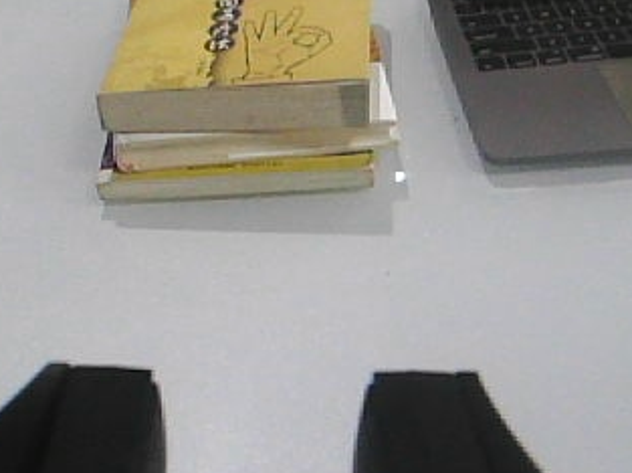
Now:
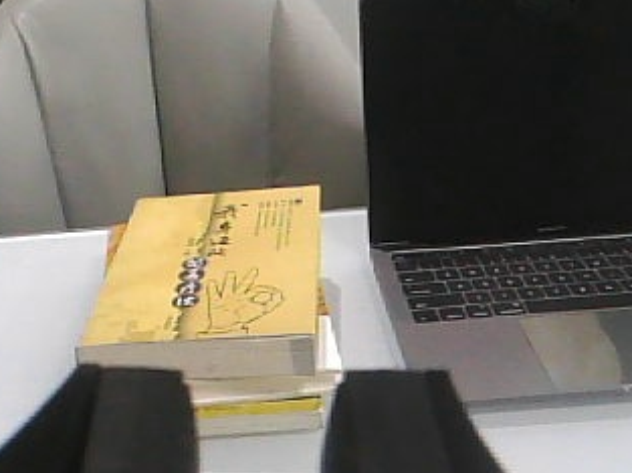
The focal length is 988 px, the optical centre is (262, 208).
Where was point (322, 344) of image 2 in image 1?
[374, 93]
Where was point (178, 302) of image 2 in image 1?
[211, 45]
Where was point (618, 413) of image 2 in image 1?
out of view
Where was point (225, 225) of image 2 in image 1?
out of view
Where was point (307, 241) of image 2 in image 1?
out of view
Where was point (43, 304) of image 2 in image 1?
[62, 53]
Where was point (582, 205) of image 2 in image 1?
out of view
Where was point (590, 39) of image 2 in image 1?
out of view
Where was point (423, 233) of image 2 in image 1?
out of view
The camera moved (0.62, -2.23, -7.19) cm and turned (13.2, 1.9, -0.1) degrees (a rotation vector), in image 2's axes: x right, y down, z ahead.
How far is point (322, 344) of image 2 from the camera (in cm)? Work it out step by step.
Match in image 1: (374, 93)
Lens distortion: small
Corrected for the turn = (374, 93) rotated by (-13.2, -1.9, 0.1) degrees = (341, 322)
Parallax in y = 322 - 344 = -22 px
Pixels from centre = 322 - 208 = 114 px
Depth = (focal length * move down - pixels from centre * move ahead) / parallax = (988 * (-2.23) - 114 * (-7.19)) / (-22) = (-2203.24 - (-819.66)) / (-22) = -1383.58 / (-22) = 62.9 cm
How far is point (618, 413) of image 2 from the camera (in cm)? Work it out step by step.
Match in image 1: out of view, so can't triangulate
Estimated depth: about 60.6 cm
